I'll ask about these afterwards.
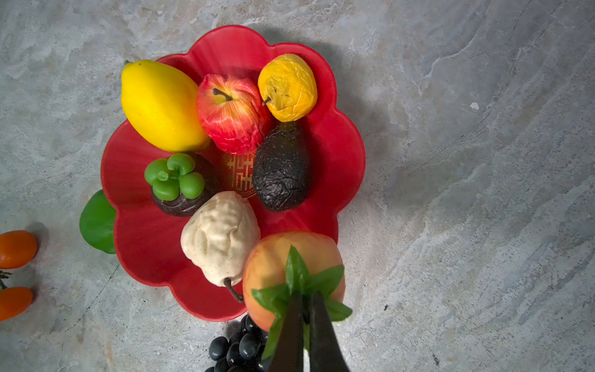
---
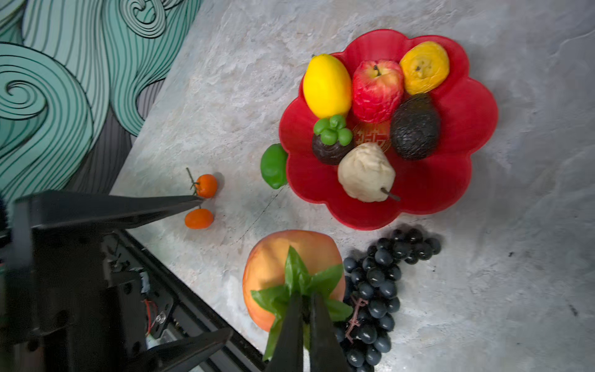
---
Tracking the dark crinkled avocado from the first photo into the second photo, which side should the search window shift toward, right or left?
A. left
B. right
B
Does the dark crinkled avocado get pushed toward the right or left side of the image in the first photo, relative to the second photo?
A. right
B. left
B
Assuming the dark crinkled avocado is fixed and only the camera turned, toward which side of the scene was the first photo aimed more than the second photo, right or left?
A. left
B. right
B
